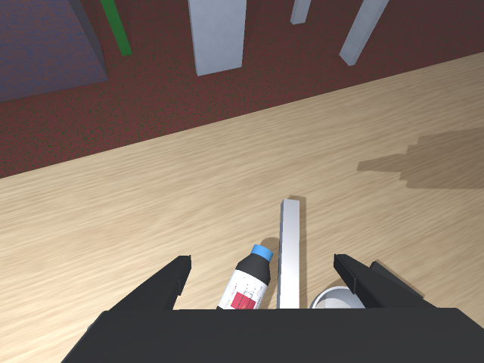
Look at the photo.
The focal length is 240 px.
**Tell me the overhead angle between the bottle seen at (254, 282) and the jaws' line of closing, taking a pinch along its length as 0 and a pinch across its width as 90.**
63 deg

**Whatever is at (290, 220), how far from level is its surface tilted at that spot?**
0 deg

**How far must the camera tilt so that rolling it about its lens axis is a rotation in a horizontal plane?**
28 deg

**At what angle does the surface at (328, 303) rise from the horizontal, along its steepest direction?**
0 deg

